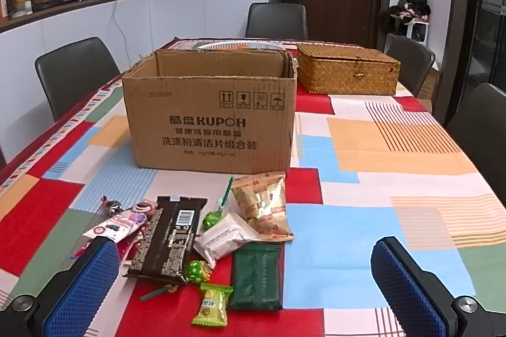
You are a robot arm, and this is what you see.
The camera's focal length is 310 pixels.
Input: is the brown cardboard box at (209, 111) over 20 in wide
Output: no
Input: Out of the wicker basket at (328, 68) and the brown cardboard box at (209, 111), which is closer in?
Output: the brown cardboard box
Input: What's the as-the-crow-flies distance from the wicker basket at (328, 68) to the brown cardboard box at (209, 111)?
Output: 16.5 in
